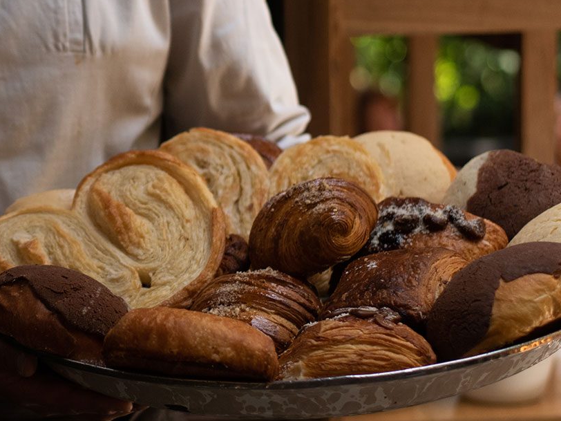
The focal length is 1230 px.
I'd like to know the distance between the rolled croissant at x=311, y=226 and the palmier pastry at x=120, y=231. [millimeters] 119 mm
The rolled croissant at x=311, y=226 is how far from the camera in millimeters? 638 mm
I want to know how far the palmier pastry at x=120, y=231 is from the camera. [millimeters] 697 mm
